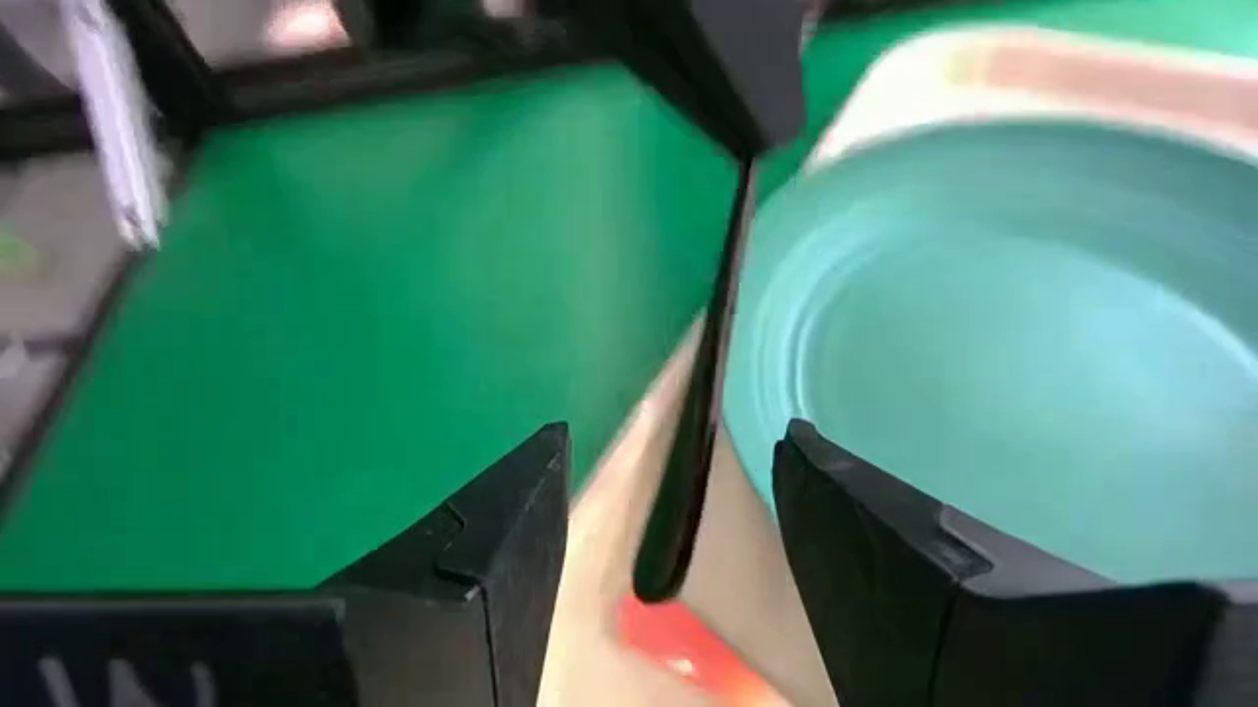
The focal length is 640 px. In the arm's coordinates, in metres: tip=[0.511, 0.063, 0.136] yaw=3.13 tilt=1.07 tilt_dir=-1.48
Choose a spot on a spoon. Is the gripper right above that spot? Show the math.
Spoon: pixel (692, 423)
Going straight down, the gripper lands at: (723, 651)
Offset right in the image ~ -0.004 m
Offset up in the image ~ 0.079 m
Image right, in the arm's axes = (cos(yaw), sin(yaw)) = (cos(3.13), sin(3.13)) = (-1.000, 0.012)
Image up, in the arm's axes = (-sin(yaw), cos(yaw)) = (-0.012, -1.000)
Move = offset right * image right + offset up * image up = -0.004 * (-1.000, 0.012) + 0.079 * (-0.012, -1.000) = (0.003, -0.079) m
Goal = tip + move = (0.511, 0.063) + (0.003, -0.079) = (0.514, -0.016) m
Distance to move = sqrt(0.003**2 + (-0.079)**2) = 0.079 m
Lined up (within 0.02 m)? 0.079 >= 0.02, so no
